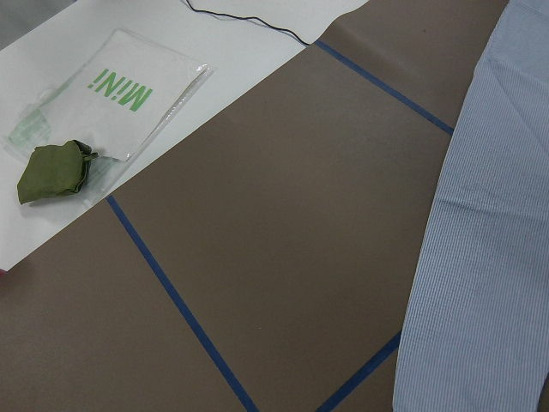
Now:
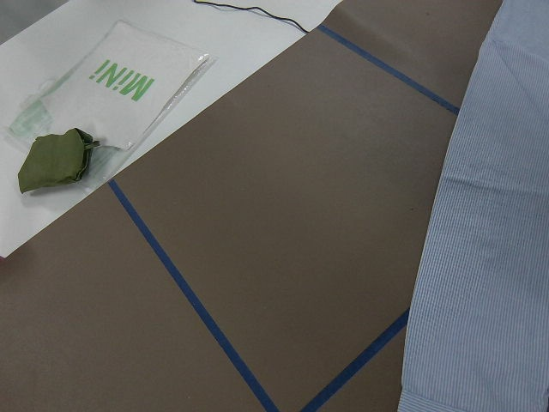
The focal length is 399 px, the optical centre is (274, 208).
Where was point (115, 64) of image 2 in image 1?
[113, 73]
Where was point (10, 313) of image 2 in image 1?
[10, 329]
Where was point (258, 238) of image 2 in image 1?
[254, 257]
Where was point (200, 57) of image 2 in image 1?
[198, 68]
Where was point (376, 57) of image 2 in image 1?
[372, 75]
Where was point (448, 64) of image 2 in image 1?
[443, 83]
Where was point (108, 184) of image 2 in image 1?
[107, 200]
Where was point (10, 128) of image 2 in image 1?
[9, 137]
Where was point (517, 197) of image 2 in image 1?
[509, 220]
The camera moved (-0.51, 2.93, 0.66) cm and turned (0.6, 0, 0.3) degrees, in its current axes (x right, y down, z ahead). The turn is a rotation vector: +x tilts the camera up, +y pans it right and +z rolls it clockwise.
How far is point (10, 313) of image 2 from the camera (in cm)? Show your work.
Match in image 1: (10, 329)
Lens distortion: small
Corrected for the turn = (10, 329) rotated by (-0.6, 0, -0.3) degrees = (10, 335)
Disparity in y = 335 - 313 = 22 px
Pixels from centre = 335 - 208 = 127 px
Depth = (focal length * move down - pixels from centre * move ahead) / disparity = (399 * 2.93 - 127 * 0.66) / 22 = (1169.07 - 83.82) / 22 = 1085.25 / 22 = 49.3 cm
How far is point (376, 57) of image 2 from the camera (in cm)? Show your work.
Match in image 1: (372, 75)
Lens distortion: small
Corrected for the turn = (372, 75) rotated by (-0.6, 0, -0.3) degrees = (371, 79)
Disparity in y = 79 - 57 = 22 px
Pixels from centre = 79 - 208 = -129 px
Depth = (focal length * move down - pixels from centre * move ahead) / disparity = (399 * 2.93 - (-129) * 0.66) / 22 = (1169.07 - (-85.14)) / 22 = 1254.21 / 22 = 57.0 cm
